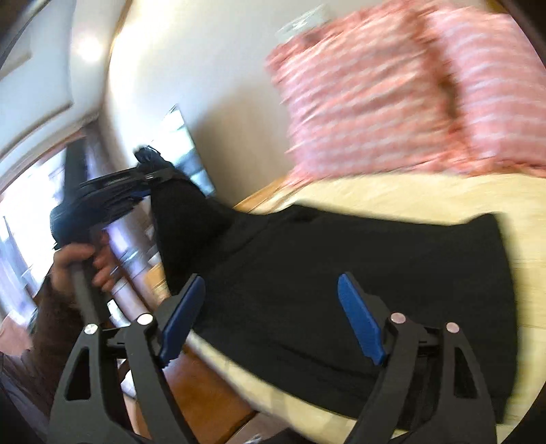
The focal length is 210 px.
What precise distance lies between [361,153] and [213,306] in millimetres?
433

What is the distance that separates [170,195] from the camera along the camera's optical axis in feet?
0.935

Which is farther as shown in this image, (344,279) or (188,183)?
(188,183)

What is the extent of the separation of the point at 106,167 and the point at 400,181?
3.527 metres

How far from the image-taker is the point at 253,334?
0.653 feet

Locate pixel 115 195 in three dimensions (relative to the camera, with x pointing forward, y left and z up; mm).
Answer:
(191, 180, 33)

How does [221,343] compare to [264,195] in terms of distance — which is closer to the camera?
[221,343]

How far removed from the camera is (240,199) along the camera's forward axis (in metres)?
1.111

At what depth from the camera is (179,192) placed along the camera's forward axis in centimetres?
29.5

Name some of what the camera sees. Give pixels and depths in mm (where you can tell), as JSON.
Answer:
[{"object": "black pants", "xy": [358, 259], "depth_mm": 232}, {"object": "wooden chair", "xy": [205, 386]}]

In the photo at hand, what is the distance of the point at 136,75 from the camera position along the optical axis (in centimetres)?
113.1

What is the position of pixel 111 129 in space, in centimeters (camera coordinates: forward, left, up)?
(220.3, 241.0, 141.3)

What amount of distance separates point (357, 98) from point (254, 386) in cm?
54.3

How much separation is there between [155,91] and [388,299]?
1.634 metres

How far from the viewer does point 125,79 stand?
4.218ft

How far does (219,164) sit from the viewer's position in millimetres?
1068

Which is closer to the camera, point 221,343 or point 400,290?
point 400,290

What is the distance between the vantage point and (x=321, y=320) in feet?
0.599
